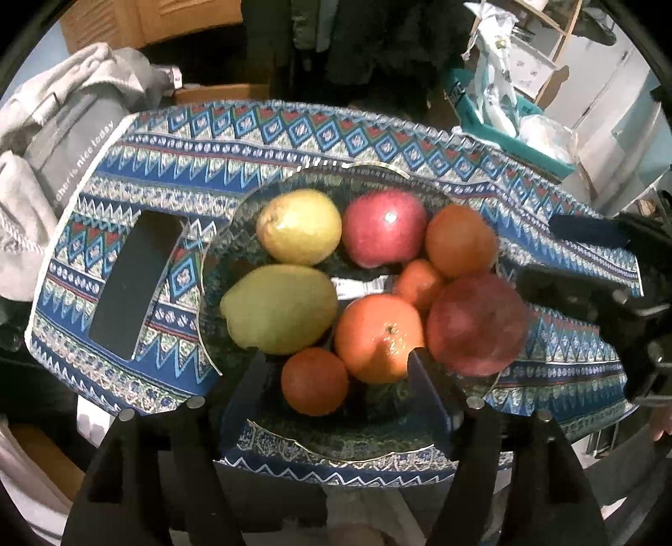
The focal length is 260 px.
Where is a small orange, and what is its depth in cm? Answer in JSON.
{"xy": [315, 380], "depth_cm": 15.3}
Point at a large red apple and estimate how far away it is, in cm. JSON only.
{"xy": [476, 323], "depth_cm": 13.4}
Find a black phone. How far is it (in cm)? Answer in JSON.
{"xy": [134, 285], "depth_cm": 19.8}
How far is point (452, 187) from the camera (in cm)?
27.4
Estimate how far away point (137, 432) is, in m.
0.05
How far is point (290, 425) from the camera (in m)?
0.16
